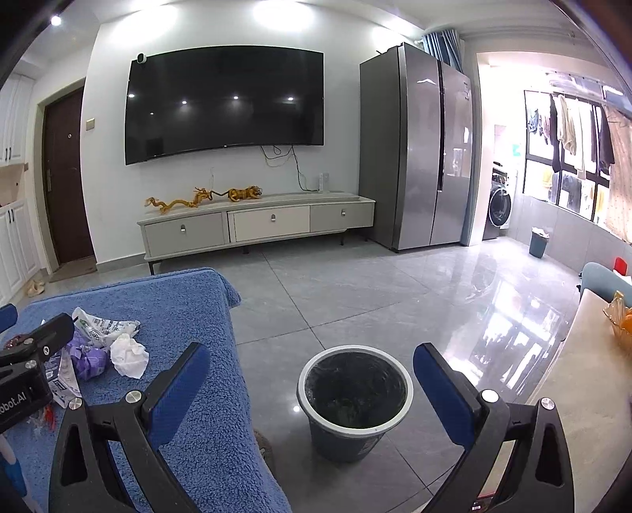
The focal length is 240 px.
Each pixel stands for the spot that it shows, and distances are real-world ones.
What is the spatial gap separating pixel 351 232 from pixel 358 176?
0.530 m

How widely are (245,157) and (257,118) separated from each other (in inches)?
12.77

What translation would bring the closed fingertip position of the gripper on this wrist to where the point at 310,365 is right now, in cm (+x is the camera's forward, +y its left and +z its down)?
(38.8, 0.4, 16.5)

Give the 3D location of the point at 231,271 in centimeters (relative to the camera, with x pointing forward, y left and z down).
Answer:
(153.9, 53.1, -2.2)

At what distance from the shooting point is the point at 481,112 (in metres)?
1.503

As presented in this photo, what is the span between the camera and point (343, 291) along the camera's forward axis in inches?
53.18

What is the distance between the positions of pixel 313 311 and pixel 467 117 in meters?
2.210

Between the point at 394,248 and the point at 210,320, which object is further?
the point at 394,248

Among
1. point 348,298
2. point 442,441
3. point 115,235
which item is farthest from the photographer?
point 115,235

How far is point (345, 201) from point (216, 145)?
1.082m

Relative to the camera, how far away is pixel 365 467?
0.488 m

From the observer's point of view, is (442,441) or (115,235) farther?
(115,235)

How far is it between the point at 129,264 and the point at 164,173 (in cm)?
79.5

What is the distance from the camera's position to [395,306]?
1216mm

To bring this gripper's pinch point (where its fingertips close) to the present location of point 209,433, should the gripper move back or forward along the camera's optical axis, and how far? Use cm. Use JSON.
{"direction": "forward", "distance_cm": 4.9}

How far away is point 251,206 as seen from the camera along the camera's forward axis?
5.148 feet

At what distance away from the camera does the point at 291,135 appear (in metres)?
1.646

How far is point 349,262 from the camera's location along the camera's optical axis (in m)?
1.707

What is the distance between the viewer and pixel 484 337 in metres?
0.943

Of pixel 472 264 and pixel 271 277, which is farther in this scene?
pixel 472 264

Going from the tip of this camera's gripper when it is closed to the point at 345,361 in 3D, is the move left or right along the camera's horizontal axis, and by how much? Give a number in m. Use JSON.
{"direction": "right", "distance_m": 0.082}

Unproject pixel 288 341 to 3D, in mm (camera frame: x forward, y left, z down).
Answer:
(971, 95, 275)

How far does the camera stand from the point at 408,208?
5.552ft

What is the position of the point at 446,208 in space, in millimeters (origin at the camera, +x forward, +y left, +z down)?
(1855, -1184, -588)

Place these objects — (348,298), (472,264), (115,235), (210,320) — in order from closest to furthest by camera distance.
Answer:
(210,320) < (348,298) < (115,235) < (472,264)

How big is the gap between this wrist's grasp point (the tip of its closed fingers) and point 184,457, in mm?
174

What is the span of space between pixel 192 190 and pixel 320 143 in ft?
3.480
